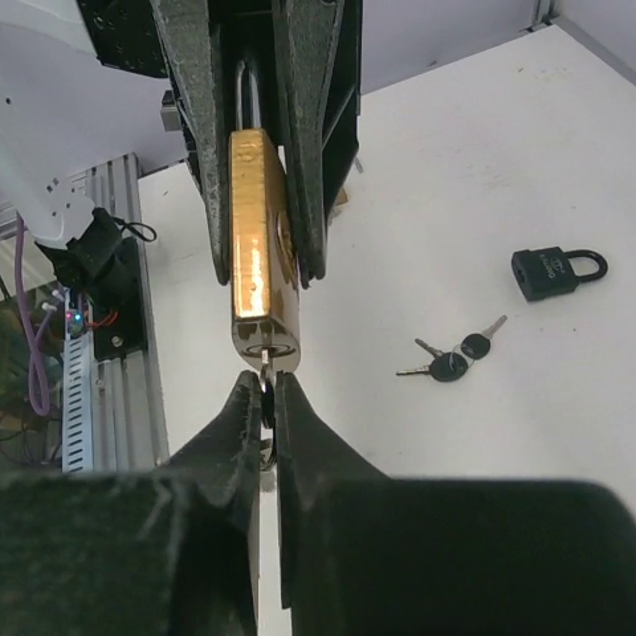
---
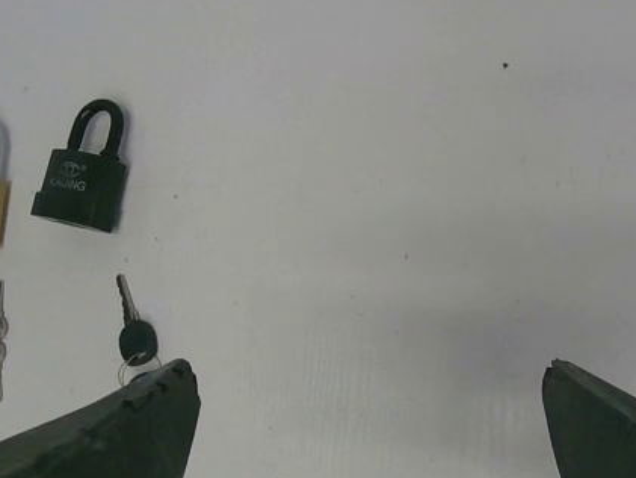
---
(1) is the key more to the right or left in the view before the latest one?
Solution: right
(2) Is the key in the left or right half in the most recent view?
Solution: left
